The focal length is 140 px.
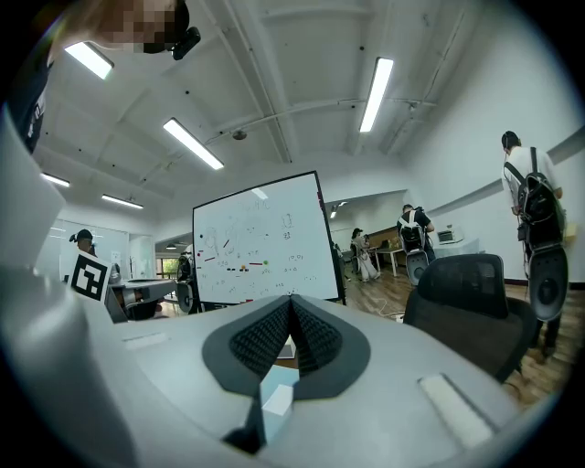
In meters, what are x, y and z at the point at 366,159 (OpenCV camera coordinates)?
(1.808, -1.663, 2.984)

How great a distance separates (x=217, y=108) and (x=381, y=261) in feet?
21.825

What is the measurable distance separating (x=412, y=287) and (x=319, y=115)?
12.287 ft

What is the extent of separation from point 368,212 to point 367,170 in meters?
2.202

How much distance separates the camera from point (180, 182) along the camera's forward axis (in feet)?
11.354

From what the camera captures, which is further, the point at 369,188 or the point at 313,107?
the point at 369,188

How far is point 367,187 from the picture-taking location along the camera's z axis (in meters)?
2.871

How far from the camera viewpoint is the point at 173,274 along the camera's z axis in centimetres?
462.7

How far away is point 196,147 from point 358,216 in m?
5.094

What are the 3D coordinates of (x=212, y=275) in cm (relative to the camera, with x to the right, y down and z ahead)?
(-67.6, 41.2, 103.3)

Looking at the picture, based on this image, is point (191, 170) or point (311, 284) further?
point (191, 170)

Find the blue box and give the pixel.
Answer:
[274,377]

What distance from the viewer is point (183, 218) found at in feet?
11.364

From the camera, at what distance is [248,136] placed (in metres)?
2.501

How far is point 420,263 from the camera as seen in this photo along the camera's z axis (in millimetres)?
1412

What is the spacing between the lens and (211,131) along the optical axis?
7.120 ft

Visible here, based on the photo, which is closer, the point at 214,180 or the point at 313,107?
the point at 313,107

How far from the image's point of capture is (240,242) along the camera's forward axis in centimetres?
101.8
